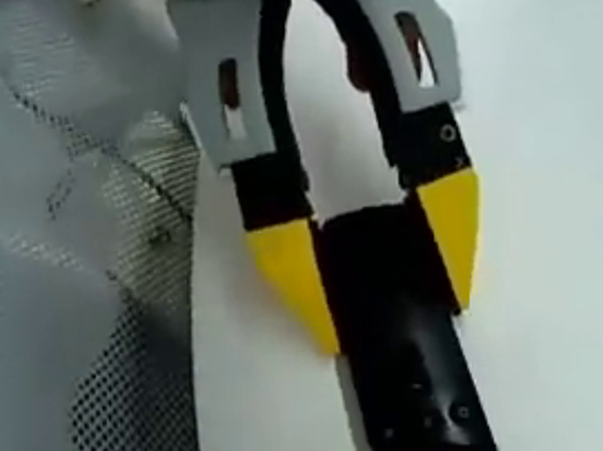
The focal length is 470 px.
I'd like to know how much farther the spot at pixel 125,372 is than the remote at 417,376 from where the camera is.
~8.0 centimetres
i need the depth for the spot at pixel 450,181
~14.1 centimetres
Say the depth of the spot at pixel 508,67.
~22.8 centimetres
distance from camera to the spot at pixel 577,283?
~15.0 centimetres
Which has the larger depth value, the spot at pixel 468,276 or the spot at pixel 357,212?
The spot at pixel 357,212
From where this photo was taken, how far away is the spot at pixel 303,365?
~16.2 centimetres
